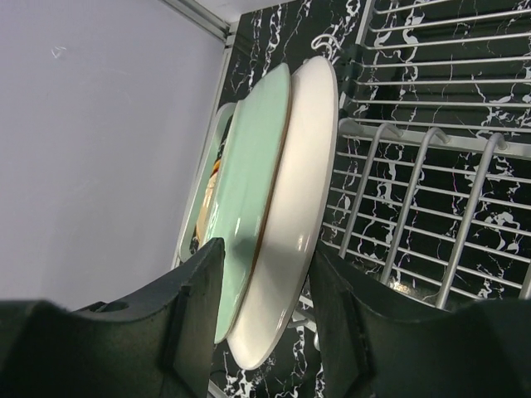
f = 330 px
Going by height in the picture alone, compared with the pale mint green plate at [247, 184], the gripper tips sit lower.
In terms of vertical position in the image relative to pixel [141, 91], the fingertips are further down.
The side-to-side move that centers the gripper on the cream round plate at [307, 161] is 17 mm right.
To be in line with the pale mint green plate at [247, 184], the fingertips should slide 8 mm left.
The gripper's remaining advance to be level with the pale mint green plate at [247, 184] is 27 mm.
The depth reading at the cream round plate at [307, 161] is 131 mm.
